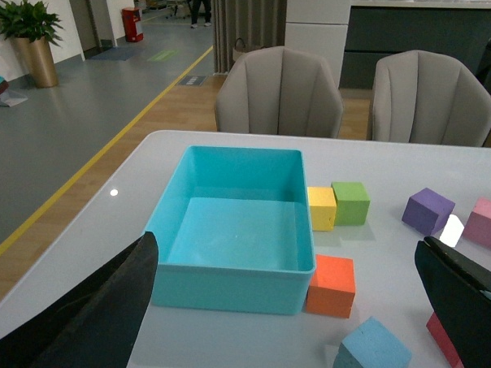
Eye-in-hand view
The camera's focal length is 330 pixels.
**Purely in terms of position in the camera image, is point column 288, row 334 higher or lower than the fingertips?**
In the camera image, point column 288, row 334 appears lower than the fingertips.

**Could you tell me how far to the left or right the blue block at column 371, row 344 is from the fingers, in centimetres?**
It comes to 12.3cm right.

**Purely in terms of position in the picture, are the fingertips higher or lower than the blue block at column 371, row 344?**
In the picture, the fingertips appear higher than the blue block at column 371, row 344.

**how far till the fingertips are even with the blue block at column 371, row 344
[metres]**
The blue block at column 371, row 344: 0.142m.

